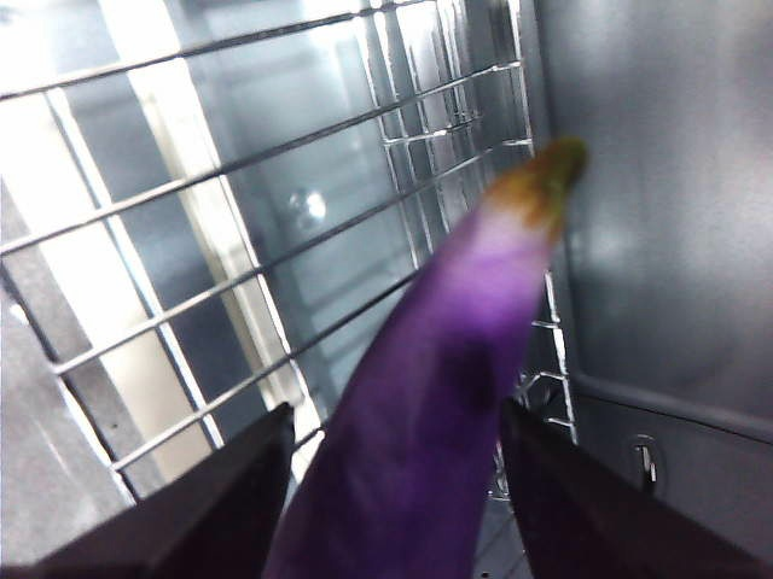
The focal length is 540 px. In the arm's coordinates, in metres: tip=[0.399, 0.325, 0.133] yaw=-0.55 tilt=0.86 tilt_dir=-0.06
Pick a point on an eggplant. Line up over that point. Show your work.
Eggplant: at (435, 411)
Going straight down, the gripper lands at: (400, 418)
Error right in the image ≈ -0.001 m
Error up in the image ≈ 0.004 m
Image right, in the arm's axes = (cos(yaw), sin(yaw)) = (cos(-0.55), sin(-0.55)) = (0.853, -0.523)
Image up, in the arm's axes = (-sin(yaw), cos(yaw)) = (0.523, 0.853)
Move = error right × image right + error up × image up = -0.001 × (0.853, -0.523) + 0.004 × (0.523, 0.853) = (0.001, 0.004) m
Target = tip + move = (0.399, 0.325) + (0.001, 0.004) = (0.400, 0.329) m
Length of the move = √(0.001² + 0.004²) = 0.004 m
Lined up to begin with (within 0.02 m)? 0.004 < 0.02, so yes
